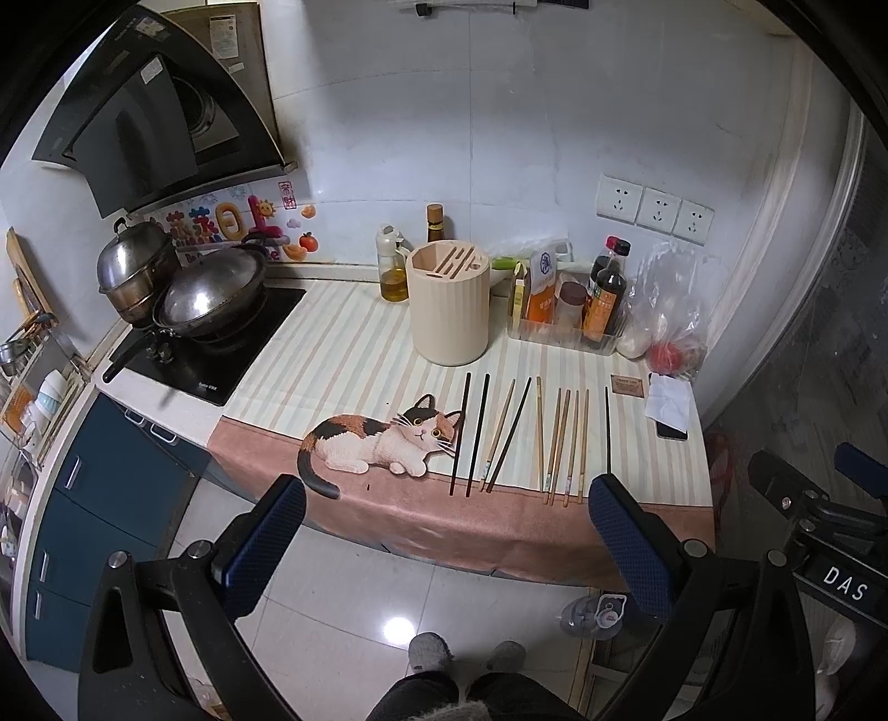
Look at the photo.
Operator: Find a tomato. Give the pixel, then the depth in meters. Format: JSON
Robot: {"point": [665, 357], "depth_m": 0.60}
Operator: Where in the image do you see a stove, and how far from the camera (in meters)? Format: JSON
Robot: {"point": [211, 339], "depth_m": 0.67}
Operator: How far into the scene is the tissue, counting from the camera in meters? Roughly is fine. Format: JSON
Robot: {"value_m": 0.57}
